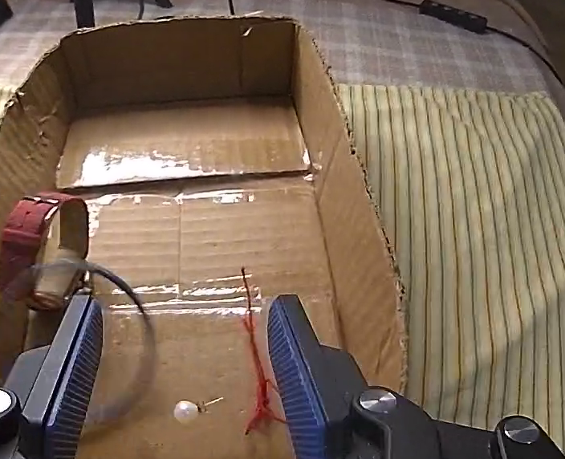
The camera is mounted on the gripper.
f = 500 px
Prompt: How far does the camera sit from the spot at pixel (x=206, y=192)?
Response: approximately 0.280 meters

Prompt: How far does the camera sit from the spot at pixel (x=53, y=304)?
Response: approximately 0.214 meters

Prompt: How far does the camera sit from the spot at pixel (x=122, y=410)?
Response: approximately 0.200 meters

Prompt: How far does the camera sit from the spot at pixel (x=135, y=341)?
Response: approximately 0.222 meters

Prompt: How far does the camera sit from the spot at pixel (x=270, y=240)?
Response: approximately 0.265 meters

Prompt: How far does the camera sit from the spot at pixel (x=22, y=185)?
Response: approximately 0.240 meters

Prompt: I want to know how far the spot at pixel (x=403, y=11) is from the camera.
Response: approximately 0.442 meters

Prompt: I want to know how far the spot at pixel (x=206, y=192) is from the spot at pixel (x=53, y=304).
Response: approximately 0.109 meters

